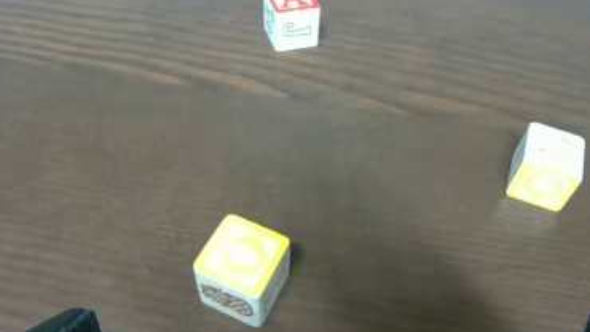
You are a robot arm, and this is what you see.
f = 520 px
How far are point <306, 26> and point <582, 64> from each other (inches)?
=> 7.7 inches.
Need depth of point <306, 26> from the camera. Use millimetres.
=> 333 millimetres.
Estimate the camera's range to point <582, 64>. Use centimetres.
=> 34.8 centimetres.
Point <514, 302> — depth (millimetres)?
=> 233 millimetres.
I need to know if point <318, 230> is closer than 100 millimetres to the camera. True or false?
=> False.
